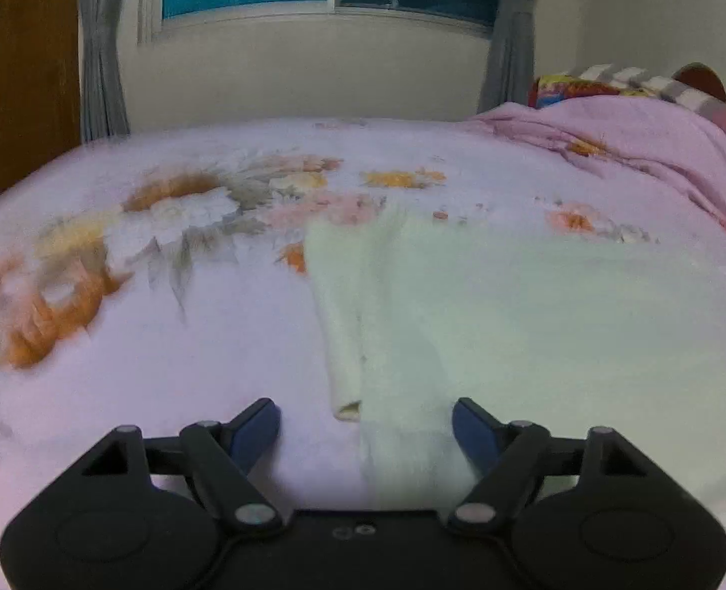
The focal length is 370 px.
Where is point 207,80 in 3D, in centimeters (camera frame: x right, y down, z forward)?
(-65.4, -91.8, 128.8)

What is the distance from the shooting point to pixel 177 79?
1.253 m

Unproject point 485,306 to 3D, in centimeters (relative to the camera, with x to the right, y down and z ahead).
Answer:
(6.8, 0.6, 19.9)

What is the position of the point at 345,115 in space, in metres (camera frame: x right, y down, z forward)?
(-0.076, -0.774, 1.467)

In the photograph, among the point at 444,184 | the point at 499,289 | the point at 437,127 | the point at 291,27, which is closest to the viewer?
the point at 499,289

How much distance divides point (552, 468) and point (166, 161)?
0.621 m

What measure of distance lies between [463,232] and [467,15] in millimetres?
1651

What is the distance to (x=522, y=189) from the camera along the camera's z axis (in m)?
0.404

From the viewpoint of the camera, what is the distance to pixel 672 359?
16.3 cm

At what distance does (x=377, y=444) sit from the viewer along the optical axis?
126 mm

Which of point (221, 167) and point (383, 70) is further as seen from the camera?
point (383, 70)

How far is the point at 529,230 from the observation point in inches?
11.76

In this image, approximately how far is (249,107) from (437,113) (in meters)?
0.813

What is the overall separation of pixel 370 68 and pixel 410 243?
1457 mm

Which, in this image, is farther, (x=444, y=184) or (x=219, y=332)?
(x=444, y=184)

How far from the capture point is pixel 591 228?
31.8 centimetres

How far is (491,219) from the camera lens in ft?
1.024

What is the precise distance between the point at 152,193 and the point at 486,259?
0.364 m

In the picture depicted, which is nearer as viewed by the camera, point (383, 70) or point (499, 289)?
point (499, 289)

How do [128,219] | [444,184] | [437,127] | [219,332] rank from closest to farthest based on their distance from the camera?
[219,332] → [128,219] → [444,184] → [437,127]

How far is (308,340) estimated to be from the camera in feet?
0.569

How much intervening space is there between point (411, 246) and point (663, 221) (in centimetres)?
40.8

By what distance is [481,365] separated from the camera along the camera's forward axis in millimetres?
161
